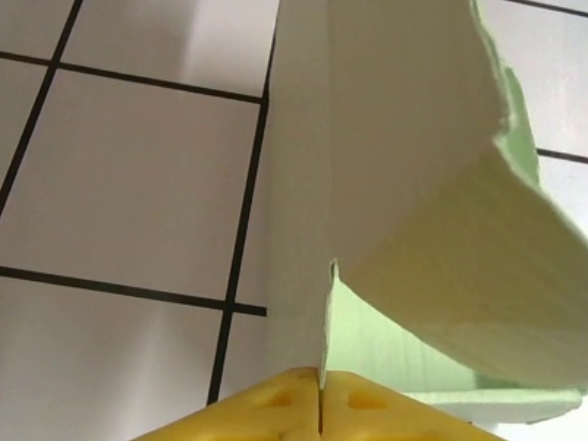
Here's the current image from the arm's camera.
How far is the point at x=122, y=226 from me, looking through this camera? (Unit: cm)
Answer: It's 24.4 centimetres away.
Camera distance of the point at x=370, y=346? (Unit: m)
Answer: The camera is 0.230 metres from the point at x=370, y=346.
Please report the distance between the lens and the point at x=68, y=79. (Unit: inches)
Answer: The depth is 10.5 inches.
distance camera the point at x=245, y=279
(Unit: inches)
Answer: It's 9.5 inches away.
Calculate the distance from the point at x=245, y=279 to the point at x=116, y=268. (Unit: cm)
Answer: Just about 5.2 centimetres.
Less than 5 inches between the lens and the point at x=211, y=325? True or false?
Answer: false
